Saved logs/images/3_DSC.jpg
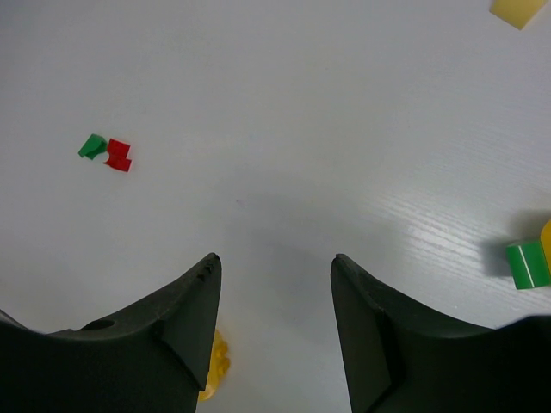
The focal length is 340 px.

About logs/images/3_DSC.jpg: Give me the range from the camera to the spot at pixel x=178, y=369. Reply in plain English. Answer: Close to 8.7cm.
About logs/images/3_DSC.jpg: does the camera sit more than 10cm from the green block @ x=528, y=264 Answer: yes
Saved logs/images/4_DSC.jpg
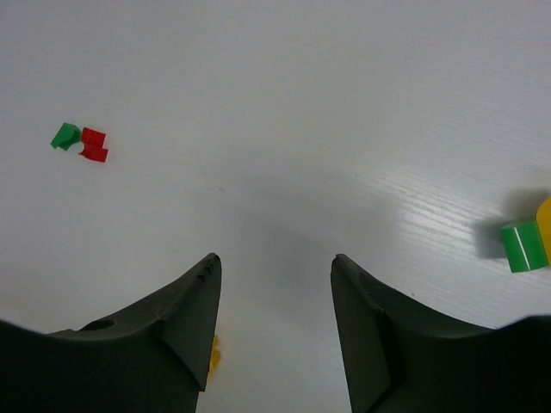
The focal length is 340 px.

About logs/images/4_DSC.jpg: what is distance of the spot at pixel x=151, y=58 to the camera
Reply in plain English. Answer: 35.9cm, roughly.
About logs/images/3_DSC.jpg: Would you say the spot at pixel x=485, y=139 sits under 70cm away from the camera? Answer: yes
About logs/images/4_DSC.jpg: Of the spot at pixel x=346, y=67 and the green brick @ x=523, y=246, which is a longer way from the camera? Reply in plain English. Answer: I'd go with the spot at pixel x=346, y=67.
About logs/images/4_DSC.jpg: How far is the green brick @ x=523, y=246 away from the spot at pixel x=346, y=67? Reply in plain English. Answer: About 20.0cm.
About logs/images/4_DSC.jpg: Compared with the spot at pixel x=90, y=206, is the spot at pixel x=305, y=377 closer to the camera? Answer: yes
